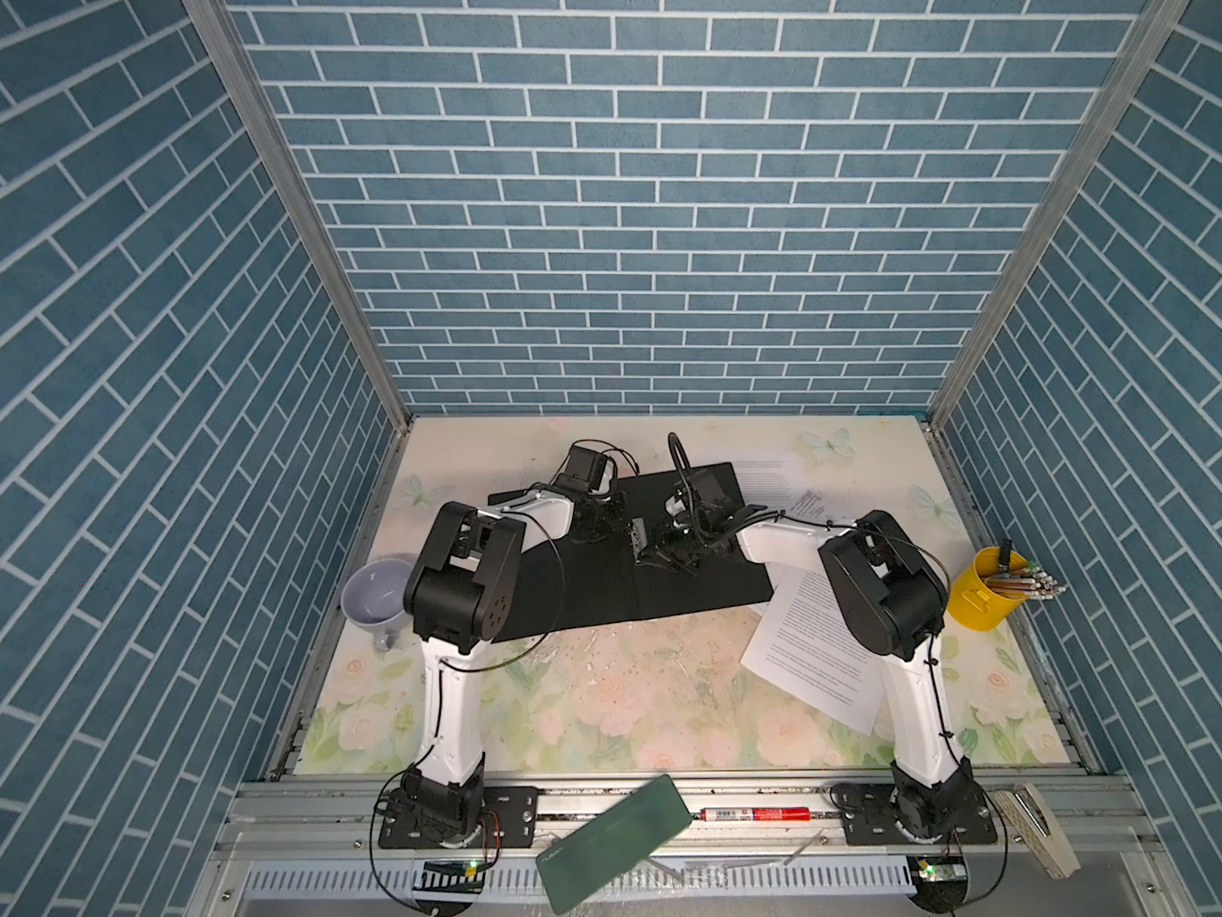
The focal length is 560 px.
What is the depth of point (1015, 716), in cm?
84.3
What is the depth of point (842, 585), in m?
0.581
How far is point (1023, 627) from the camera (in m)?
0.989
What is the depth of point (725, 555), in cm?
79.2
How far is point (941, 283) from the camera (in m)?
1.037
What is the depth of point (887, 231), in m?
0.957
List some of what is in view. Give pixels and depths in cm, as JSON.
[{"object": "orange black file folder", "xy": [564, 579], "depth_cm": 57.5}, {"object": "aluminium corner frame post", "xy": [1003, 322], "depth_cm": 106.1}, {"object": "green board", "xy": [661, 803], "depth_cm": 74.9}, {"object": "beige stapler", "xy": [1029, 819], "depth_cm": 72.9}, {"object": "aluminium front rail", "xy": [754, 809], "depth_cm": 75.4}, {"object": "technical drawing paper sheet", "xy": [810, 504], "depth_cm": 109.1}]
